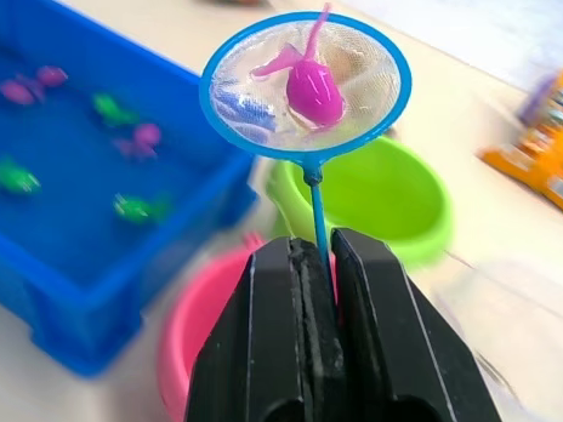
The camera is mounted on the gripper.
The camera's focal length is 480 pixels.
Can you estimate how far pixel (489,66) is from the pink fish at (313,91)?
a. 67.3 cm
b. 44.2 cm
a
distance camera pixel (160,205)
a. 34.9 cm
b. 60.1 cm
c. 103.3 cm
a
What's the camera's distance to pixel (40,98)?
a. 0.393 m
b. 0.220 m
a
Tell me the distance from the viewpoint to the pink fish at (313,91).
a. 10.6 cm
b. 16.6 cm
b
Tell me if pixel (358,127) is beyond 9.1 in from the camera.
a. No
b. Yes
a
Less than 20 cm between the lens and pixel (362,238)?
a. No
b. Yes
b
